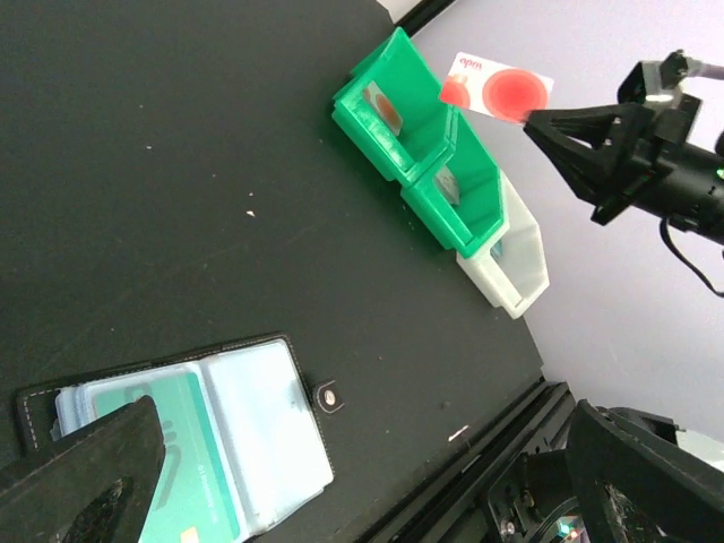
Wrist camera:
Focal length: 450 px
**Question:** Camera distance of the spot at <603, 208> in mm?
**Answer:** 362 mm

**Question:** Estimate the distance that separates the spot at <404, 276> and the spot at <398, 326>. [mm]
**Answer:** 66 mm

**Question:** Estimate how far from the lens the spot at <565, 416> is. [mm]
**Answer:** 645 mm

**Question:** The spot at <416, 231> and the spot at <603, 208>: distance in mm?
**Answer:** 211 mm

